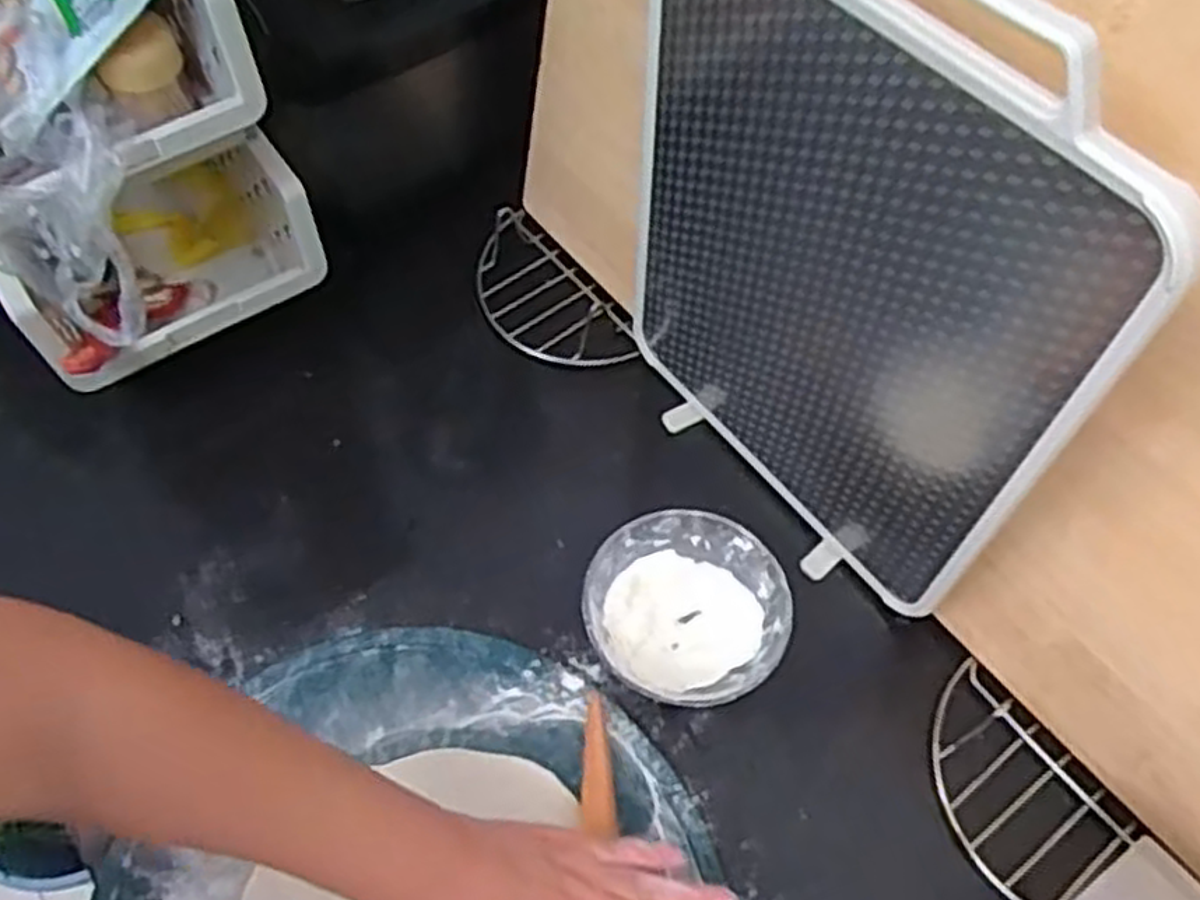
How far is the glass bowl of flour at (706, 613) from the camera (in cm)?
59.4
